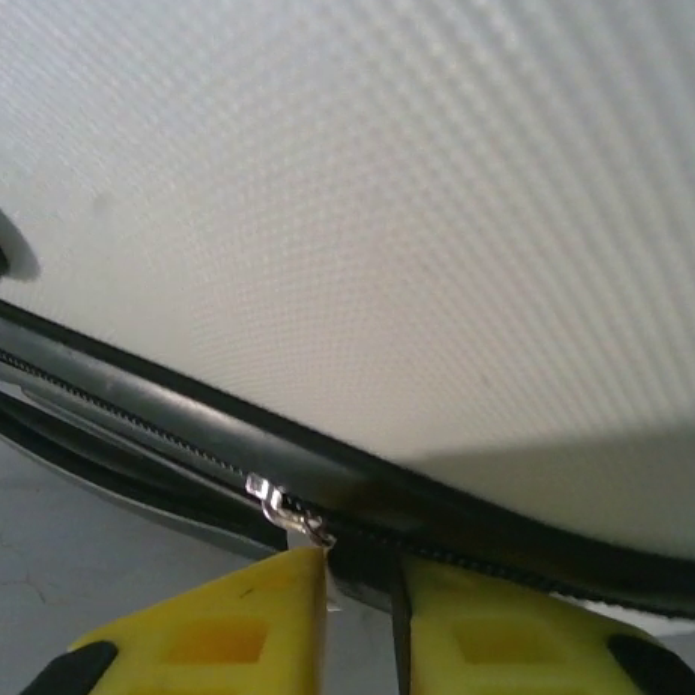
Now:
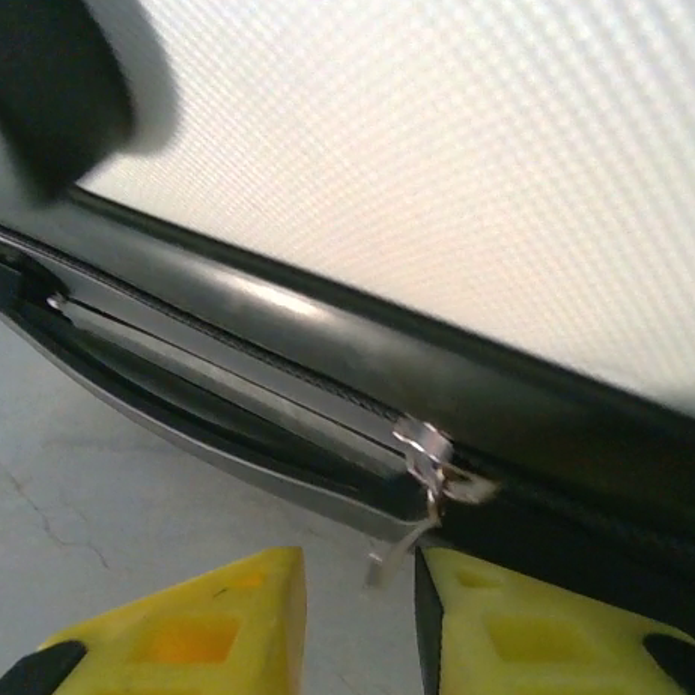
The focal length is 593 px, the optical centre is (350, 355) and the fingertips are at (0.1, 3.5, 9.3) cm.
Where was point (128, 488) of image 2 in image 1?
[62, 527]
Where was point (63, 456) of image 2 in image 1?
out of view
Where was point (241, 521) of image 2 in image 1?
[172, 549]
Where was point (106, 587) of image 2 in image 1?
[46, 621]
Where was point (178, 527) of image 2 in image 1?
[110, 561]
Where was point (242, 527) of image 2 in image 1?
[173, 555]
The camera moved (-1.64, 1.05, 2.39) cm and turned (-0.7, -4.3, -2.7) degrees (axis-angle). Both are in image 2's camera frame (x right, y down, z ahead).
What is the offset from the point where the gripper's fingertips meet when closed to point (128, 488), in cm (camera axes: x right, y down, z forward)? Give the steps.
Same point in image 1: (62, 527)
Lens distortion: small, but the point shifts too little to triangulate reliably
Depth ≈ 19.9 cm
Right of the camera = (x − centre x) × depth / focal length = (128 − 350) × 19.9 / 593 = -7.4 cm
Down from the camera = (y − centre y) × depth / focal length = (488 − 355) × 19.9 / 593 = 4.5 cm
From the fingertips = (right, down, depth) − fingertips = (-7.4, 4.5, 19.9) − (0.1, 3.5, 9.3) = (-7.5, 1.0, 10.6) cm
Is that point where the fingertips would close? no
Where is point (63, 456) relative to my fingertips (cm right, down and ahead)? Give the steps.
Same point in image 1: out of view, so can't triangulate
Depth ≈ 21.3 cm
Right of the camera = (x − centre x) × depth / focal length = (63 − 350) × 21.3 / 593 = -10.3 cm
Down from the camera = (y − centre y) × depth / focal length = (456 − 355) × 21.3 / 593 = 3.6 cm
From the fingertips = (right, down, depth) − fingertips = (-10.3, 3.6, 21.3) − (0.1, 3.5, 9.3) = (-10.4, 0.1, 12.0) cm
Is that point where the fingertips would close? no
